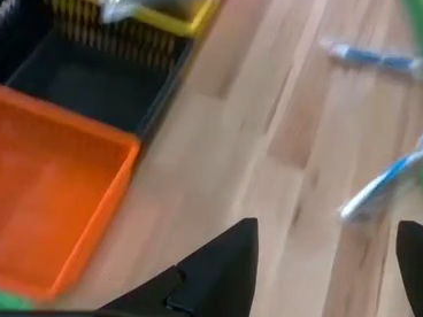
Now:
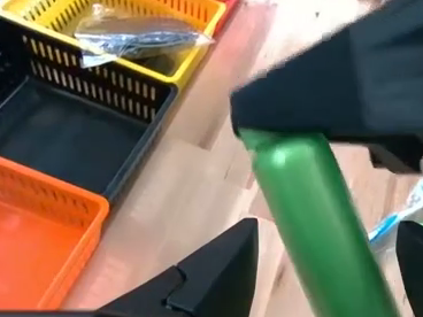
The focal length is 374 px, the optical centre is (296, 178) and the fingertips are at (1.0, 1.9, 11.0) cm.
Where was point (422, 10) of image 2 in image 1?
out of view
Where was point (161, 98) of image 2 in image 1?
[179, 48]
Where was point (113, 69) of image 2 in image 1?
[132, 22]
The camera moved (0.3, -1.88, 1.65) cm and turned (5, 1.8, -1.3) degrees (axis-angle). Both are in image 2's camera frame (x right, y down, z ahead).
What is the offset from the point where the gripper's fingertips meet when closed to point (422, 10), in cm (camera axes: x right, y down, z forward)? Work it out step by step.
Same point in image 1: out of view, so can't triangulate
Depth by eye ≈ 10.0 cm
Right of the camera = (x − centre x) × depth / focal length = (422 − 296) × 10.0 / 374 = 3.4 cm
Down from the camera = (y − centre y) × depth / focal length = (10 − 178) × 10.0 / 374 = -4.5 cm
Offset = (right, down, depth) − fingertips = (3.4, -4.5, 10.0) − (1.0, 1.9, 11.0) = (2.4, -6.4, -1.0) cm
Between the fingers? no
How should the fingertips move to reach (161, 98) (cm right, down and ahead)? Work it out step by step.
Same point in image 1: (179, 48)
Lens distortion: small
Corrected for the turn = (179, 48) rotated by (-5, -1.8, 1.3) degrees = (172, 80)
Parallax in y = 80 − 98 = -18 px
Pixels from centre = 80 − 178 = -98 px
Depth = (focal length × move down − pixels from centre × move ahead) / parallax = (374 × (-1.88) − (-98) × 1.65) / (-18) = (-703.12 − (-161.7)) / (-18) = -541.42 / (-18) = 30.1 cm
Right of the camera = (x − centre x) × depth / focal length = (161 − 296) × 30.1 / 374 = -10.9 cm
Down from the camera = (y − centre y) × depth / focal length = (98 − 178) × 30.1 / 374 = -6.4 cm
Offset = (right, down, depth) − fingertips = (-10.9, -6.4, 30.1) − (1.0, 1.9, 11.0) = (-11.9, -8.3, 19.1) cm
Between the fingers? no
